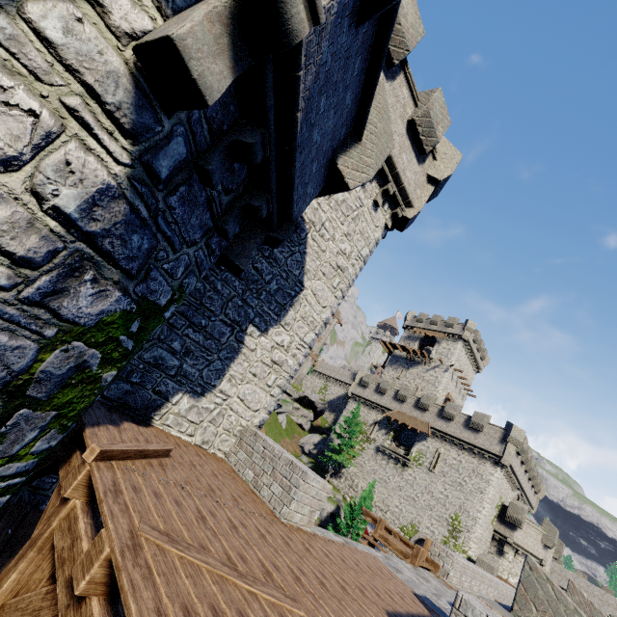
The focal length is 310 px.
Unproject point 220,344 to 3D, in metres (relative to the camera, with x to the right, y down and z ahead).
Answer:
(-2.14, 0.88, 7.48)

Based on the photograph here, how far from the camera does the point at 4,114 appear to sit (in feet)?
6.44

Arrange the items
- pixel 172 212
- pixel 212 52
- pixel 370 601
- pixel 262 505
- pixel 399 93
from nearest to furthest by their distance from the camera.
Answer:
1. pixel 212 52
2. pixel 172 212
3. pixel 370 601
4. pixel 262 505
5. pixel 399 93

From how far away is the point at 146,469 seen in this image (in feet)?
14.2

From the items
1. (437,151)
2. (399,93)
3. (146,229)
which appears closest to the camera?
(146,229)

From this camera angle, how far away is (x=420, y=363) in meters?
48.1

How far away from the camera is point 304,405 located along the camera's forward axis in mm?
51875

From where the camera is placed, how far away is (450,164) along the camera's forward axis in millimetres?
12055

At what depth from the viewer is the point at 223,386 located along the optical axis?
302 inches

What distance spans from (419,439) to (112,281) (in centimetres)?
3925

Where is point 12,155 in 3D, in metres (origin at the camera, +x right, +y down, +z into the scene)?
(-1.95, -1.00, 2.03)

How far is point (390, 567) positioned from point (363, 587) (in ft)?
13.4

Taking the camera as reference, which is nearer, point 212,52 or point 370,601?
point 212,52

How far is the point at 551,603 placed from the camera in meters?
5.05

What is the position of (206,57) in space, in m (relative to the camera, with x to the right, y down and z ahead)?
(-0.78, -1.91, 2.35)

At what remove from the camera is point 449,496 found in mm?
30953

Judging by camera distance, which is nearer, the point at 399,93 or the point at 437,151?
the point at 399,93

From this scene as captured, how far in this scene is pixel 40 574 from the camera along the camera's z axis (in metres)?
3.34

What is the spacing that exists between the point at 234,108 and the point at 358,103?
286 centimetres

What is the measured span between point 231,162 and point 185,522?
424 centimetres

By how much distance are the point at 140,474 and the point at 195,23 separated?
4.78 m

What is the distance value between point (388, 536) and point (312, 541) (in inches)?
359

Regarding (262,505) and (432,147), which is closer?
(262,505)
